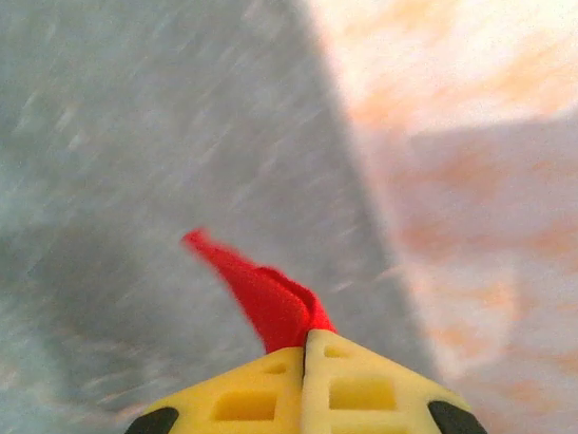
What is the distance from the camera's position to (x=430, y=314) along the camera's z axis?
479mm

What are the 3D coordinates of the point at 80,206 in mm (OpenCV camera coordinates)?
(-116, -6, 233)

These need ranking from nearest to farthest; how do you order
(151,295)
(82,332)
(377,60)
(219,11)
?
(82,332) → (151,295) → (219,11) → (377,60)

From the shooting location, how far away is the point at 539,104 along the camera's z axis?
0.943 ft

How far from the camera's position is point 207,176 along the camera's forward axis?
0.29 meters

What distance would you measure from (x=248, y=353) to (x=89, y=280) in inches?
5.19

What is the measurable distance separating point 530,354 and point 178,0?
0.45m

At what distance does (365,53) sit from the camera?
1.146 feet

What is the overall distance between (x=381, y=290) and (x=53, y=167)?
320mm

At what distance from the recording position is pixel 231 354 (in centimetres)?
30.5

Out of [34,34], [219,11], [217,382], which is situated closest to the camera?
[217,382]

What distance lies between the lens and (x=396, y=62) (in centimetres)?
33.7

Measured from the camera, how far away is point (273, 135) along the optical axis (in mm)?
327

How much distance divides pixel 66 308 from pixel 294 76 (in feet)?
0.78

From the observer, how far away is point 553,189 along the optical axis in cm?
31.5

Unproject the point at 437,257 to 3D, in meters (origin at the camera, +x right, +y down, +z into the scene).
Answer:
(0.153, 0.041, 0.426)

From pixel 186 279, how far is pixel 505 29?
0.904ft

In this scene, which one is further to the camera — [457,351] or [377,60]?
[457,351]

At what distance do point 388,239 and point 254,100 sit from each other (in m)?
0.21

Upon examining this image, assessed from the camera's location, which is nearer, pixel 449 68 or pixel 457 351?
pixel 449 68

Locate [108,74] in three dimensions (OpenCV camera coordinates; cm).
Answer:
(-10.6, -8.3, 24.1)

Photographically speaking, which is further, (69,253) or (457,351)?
(457,351)

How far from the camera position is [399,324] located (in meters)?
0.46
